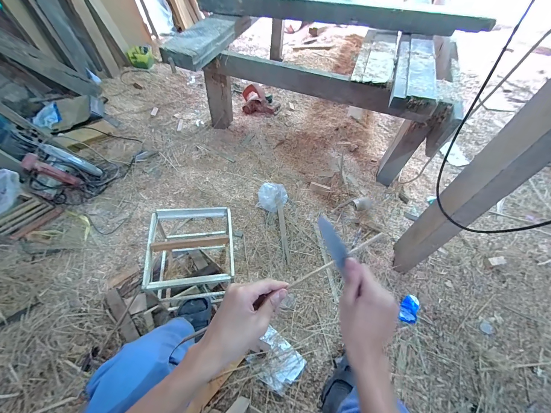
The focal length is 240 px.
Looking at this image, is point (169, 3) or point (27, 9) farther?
point (169, 3)

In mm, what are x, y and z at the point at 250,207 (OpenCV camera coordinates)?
(-117, 3, 1129)

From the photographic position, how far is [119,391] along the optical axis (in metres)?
0.319

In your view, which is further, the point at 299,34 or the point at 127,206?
the point at 299,34

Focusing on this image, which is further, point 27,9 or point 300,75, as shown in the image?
point 27,9

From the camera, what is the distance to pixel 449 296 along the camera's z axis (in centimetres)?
95.6

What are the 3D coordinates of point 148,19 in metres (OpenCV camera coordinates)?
(-1.008, -1.487, 1.894)

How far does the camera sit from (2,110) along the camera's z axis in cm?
119.6

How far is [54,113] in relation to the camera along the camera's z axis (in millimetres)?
1266

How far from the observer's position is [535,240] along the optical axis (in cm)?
112.8

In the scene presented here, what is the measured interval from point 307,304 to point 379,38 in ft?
3.733

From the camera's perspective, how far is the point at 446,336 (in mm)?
868

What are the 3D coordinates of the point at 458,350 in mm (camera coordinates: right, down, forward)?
(652, 513, 846)

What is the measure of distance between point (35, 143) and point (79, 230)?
18.72 inches

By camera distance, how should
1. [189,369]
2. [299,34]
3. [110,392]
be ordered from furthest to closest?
1. [299,34]
2. [110,392]
3. [189,369]

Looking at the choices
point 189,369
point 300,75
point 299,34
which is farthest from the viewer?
point 299,34

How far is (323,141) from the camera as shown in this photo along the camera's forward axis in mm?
1285

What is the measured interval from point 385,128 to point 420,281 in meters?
0.976

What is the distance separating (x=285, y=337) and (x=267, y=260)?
0.947 feet

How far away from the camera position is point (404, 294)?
0.923 meters

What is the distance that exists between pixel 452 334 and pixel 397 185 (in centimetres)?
69.2

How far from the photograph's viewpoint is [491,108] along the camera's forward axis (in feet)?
5.704

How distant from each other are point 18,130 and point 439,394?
1.995 metres
